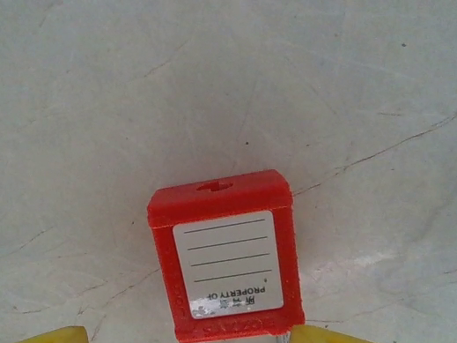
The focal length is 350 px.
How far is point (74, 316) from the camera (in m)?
0.128
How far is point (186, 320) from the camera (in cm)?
10.2
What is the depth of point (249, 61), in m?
0.098
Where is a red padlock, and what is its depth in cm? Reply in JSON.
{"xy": [224, 231], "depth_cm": 9.2}
